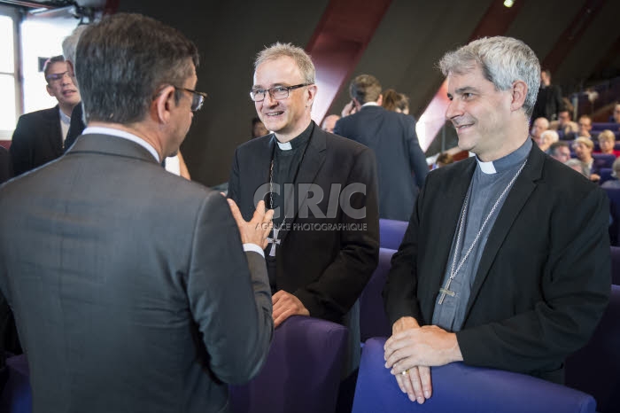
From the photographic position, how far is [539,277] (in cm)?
155

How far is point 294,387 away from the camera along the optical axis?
170 cm

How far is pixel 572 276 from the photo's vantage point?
148cm

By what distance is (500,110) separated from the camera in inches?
66.6

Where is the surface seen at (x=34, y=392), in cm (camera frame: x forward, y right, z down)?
(123, -63, 42)

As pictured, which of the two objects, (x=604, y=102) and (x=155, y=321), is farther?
(x=604, y=102)

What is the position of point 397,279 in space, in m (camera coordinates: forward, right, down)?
(1.88, 0.30, 0.25)

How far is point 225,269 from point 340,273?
1141 millimetres

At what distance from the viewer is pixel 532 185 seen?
160 centimetres

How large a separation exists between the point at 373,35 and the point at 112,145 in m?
9.67

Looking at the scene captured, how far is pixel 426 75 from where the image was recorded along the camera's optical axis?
1277 cm

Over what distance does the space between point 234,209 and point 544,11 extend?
1661cm

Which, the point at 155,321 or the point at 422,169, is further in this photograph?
the point at 422,169

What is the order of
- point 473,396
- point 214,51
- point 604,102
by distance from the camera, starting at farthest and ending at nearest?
point 604,102 → point 214,51 → point 473,396

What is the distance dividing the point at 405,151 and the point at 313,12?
5150mm

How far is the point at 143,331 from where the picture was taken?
109cm

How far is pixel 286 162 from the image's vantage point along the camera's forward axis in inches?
99.0

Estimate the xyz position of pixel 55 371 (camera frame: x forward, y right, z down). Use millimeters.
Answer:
(1168, -553, 359)

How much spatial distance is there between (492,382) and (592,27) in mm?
20852

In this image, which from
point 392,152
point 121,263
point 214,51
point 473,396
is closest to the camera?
point 121,263

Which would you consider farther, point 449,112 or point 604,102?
point 604,102

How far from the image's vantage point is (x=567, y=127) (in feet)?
36.9

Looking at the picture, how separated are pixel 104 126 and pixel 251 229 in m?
0.42
